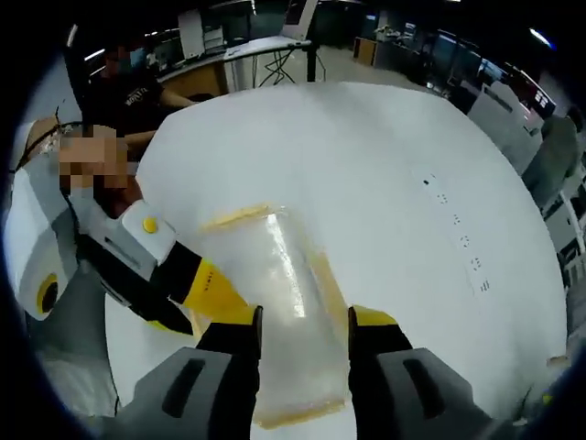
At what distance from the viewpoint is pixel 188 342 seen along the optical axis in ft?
0.546

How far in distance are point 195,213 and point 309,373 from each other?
0.259m

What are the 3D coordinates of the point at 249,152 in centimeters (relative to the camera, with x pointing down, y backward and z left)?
(-12.6, -32.3, 9.1)

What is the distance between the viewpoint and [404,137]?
14.12 inches

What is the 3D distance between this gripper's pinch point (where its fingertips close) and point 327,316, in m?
0.078

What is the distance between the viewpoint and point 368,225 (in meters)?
0.244

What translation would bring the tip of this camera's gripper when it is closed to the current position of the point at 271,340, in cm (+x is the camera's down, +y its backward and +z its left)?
(6.8, -4.8, 4.2)

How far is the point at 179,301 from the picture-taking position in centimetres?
8.3

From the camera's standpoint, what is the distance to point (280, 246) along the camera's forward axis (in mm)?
232

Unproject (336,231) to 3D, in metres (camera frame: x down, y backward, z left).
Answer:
(0.011, -0.241, -0.046)

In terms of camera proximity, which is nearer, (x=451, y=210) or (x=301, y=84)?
(x=451, y=210)

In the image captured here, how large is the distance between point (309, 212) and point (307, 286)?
0.098m

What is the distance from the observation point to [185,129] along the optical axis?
1.295 ft

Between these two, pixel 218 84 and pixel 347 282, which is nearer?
pixel 347 282

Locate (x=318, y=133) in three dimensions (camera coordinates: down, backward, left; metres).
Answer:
(-0.175, -0.351, -0.035)

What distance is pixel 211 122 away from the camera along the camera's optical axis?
0.399 meters

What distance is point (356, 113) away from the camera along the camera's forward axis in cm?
40.4

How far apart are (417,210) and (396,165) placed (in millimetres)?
97

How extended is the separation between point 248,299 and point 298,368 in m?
0.095

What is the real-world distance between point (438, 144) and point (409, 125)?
0.290ft

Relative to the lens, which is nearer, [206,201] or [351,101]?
[206,201]

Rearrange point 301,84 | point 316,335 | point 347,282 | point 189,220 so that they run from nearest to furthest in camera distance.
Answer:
point 316,335
point 347,282
point 189,220
point 301,84

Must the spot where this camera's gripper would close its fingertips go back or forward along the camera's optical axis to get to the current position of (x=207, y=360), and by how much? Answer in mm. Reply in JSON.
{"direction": "back", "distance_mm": 78}

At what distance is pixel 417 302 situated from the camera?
189mm

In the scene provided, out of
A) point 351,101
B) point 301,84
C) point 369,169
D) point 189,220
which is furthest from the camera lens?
point 301,84

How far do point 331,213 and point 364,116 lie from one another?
0.984 ft

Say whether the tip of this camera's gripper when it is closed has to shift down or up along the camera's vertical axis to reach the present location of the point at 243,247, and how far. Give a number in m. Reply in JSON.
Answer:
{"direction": "up", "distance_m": 0.024}
